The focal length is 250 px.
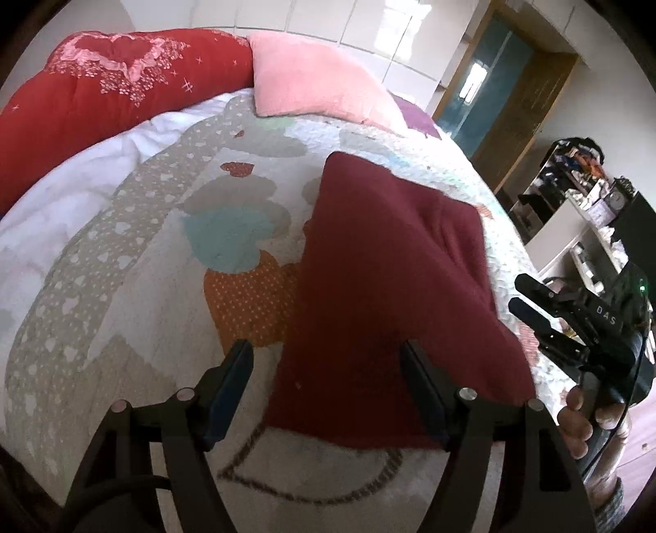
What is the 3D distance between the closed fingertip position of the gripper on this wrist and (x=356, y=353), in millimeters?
26

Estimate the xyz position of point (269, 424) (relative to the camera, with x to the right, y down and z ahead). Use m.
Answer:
(-0.038, 0.097, 0.143)

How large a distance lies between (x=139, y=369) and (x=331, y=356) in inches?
5.38

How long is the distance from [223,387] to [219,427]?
0.015 m

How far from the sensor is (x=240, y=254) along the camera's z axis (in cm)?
22.0

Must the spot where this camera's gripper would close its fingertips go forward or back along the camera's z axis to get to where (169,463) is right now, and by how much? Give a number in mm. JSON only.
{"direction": "back", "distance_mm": 88}

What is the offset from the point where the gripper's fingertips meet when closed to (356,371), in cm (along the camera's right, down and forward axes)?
(1.8, 2.1, 1.1)

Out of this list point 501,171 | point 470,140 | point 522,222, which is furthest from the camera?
point 470,140

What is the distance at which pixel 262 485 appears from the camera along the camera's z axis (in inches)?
4.60

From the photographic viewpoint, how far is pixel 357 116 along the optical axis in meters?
0.515

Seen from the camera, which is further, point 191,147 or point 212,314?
point 191,147

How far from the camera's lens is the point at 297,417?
0.140 m

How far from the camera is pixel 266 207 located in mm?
267

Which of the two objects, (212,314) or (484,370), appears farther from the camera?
(212,314)

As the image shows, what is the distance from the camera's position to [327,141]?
419 mm

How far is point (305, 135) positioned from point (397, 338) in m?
0.409

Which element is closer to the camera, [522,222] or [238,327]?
[238,327]

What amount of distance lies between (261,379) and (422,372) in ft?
0.376

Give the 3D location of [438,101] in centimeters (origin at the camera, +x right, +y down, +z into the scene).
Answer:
(114.0, -178.9, 192.8)

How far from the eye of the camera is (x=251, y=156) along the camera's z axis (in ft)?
1.071

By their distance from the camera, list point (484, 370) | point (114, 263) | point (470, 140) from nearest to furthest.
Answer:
point (484, 370)
point (114, 263)
point (470, 140)

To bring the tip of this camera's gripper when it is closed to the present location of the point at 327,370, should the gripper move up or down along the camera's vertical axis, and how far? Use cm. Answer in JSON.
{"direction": "down", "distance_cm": 2.2}

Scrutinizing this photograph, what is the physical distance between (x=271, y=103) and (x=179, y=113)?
188 millimetres

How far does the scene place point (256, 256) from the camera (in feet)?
0.734

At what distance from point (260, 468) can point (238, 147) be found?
0.394m

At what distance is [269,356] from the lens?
17.2cm

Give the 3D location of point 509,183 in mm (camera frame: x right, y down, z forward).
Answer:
(1839, -948, 1927)
